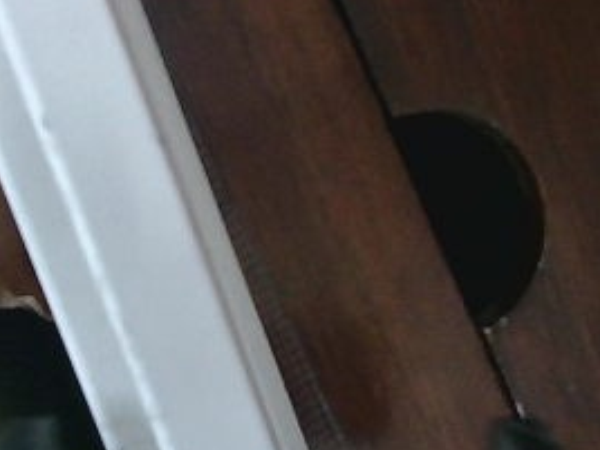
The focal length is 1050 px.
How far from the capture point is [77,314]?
145mm

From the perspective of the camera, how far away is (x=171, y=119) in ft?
0.479

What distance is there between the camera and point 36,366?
163 mm

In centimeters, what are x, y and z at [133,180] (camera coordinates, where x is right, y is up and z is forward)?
(-2.2, 0.6, 13.4)

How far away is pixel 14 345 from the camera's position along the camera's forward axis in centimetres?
16.2

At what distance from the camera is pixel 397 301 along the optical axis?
0.176 meters

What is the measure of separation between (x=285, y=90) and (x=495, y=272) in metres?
0.047

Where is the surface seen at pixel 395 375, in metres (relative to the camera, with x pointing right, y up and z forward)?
(0.015, -0.025, 0.177)

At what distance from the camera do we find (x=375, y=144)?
173mm

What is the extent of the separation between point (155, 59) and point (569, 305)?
83 mm

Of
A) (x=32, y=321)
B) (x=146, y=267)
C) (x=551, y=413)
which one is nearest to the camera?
(x=146, y=267)

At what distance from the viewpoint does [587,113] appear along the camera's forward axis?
0.594 feet

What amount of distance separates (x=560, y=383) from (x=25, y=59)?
4.23 inches

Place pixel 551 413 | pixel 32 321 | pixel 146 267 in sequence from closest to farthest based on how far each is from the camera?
pixel 146 267 → pixel 32 321 → pixel 551 413

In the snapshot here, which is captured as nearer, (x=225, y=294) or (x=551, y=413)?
(x=225, y=294)

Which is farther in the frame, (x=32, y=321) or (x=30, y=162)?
(x=32, y=321)

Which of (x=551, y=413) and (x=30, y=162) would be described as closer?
(x=30, y=162)

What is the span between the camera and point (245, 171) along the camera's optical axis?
168 millimetres

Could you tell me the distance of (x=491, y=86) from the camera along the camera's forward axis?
17.7 centimetres

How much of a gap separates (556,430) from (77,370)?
0.278 ft

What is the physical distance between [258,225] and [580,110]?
58mm

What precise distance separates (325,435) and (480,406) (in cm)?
2.7

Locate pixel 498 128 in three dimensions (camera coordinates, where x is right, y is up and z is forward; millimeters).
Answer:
(33, 16, 178)
